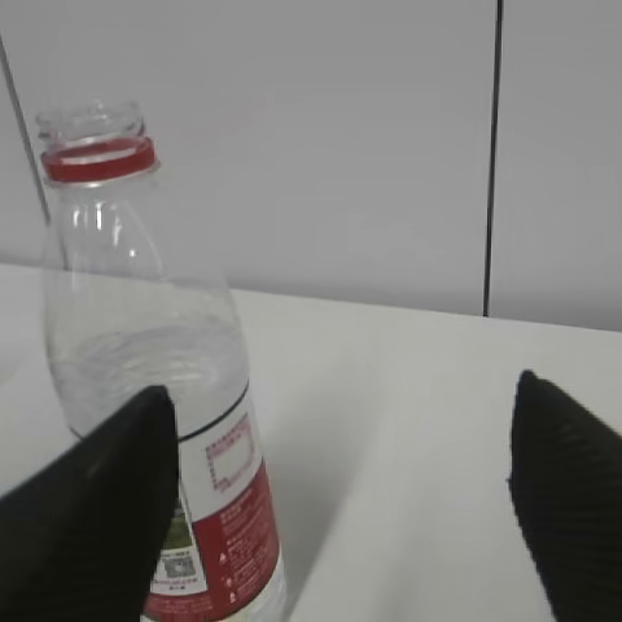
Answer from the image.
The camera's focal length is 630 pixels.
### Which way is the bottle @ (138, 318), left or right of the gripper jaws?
left

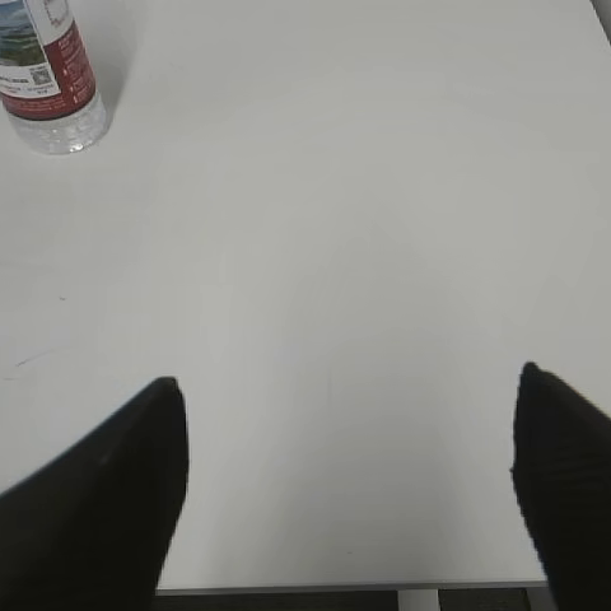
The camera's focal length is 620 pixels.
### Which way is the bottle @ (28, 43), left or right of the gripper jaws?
left

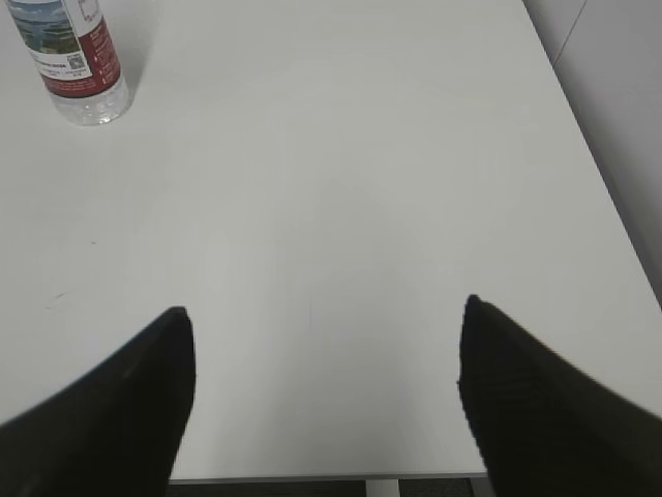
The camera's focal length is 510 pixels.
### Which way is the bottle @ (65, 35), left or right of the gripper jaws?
left

